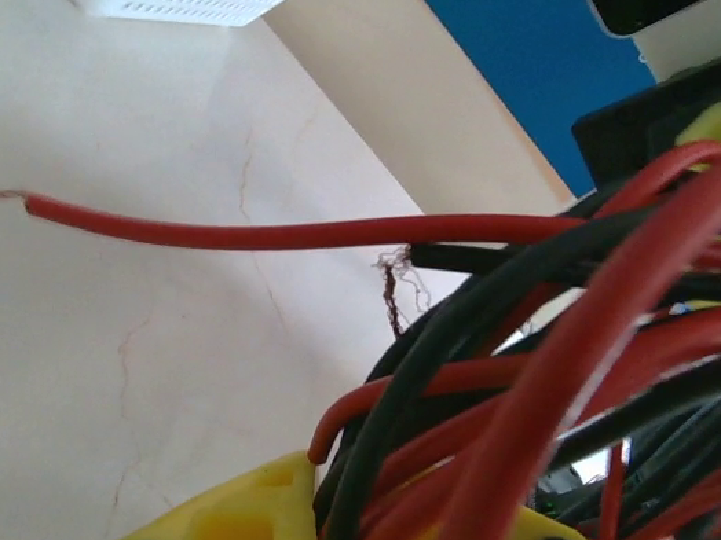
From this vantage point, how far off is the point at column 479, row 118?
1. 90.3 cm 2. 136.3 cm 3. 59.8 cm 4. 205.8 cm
3
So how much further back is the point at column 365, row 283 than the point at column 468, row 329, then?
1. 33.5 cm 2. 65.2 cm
1
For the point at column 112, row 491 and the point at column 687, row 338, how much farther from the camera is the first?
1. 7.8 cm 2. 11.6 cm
2
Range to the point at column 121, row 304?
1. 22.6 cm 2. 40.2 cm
1
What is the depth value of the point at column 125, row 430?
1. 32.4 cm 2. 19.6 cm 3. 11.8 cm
2
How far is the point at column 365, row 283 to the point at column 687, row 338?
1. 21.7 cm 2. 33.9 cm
2
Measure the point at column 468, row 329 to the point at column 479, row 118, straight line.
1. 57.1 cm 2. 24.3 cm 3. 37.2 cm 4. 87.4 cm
1
